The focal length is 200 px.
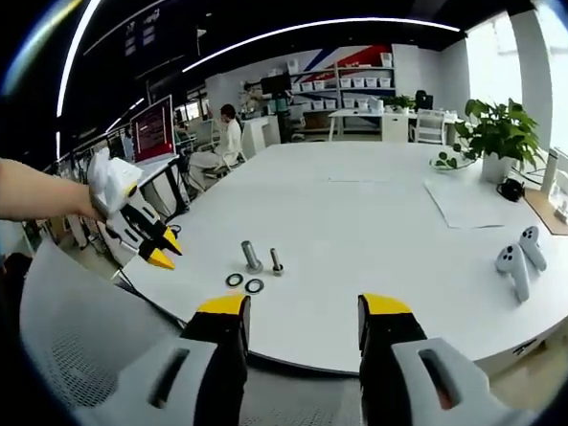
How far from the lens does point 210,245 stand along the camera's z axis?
18.95 inches

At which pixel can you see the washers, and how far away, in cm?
(235, 280), 37.2 cm

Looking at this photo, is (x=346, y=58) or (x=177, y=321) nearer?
(x=177, y=321)

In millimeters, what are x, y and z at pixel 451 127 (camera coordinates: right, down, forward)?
(2491, -1276, 2041)

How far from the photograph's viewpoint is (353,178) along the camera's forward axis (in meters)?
0.669

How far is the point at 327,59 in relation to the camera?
422.2 centimetres

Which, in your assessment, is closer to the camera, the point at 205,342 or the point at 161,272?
the point at 205,342

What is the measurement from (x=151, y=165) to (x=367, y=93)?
5.219 m

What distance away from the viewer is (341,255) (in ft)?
1.245

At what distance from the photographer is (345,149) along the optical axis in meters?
0.980

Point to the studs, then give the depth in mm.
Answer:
(252,255), 365 mm

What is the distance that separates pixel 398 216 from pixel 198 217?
0.588 metres

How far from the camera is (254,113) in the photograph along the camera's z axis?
4635mm

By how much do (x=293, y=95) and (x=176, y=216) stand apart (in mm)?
5463

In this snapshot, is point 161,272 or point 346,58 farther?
point 346,58

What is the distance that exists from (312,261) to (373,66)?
557.2cm

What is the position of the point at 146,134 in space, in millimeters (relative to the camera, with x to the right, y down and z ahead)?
(-622, -341, 696)

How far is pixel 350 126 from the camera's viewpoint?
14.525 ft

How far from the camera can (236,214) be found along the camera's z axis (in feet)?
1.936
